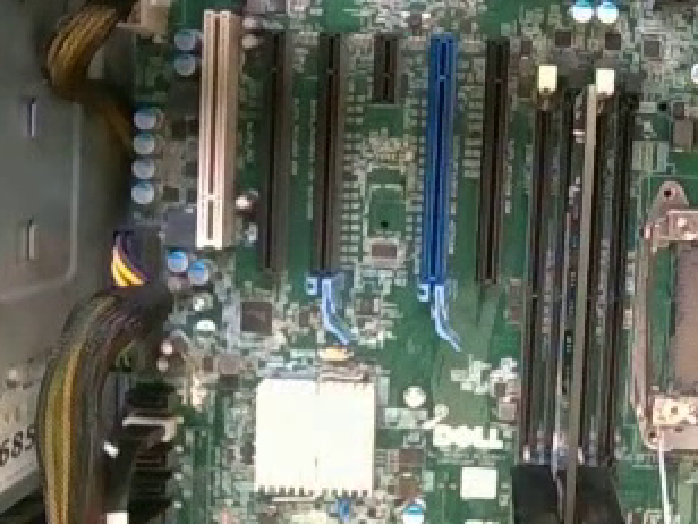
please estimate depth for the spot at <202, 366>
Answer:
Roughly 35.5 cm.
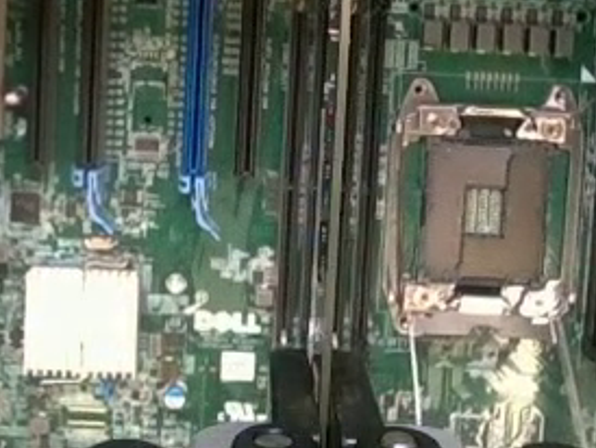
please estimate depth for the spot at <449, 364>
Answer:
Roughly 35.8 cm.
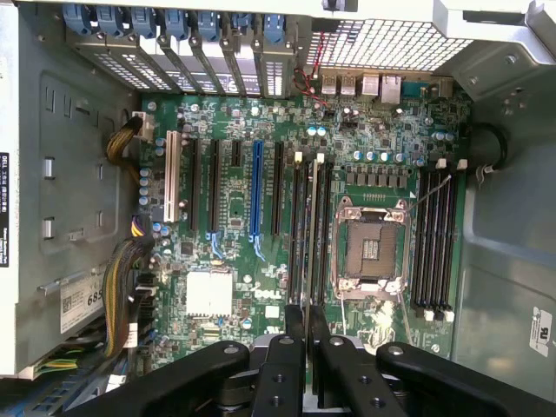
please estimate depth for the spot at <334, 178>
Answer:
Roughly 33.5 cm.
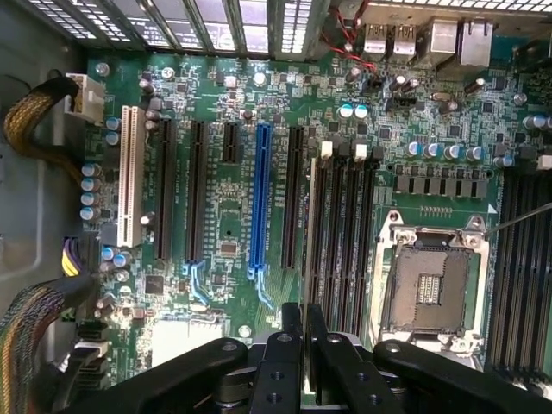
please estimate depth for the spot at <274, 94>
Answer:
Roughly 21.7 cm.
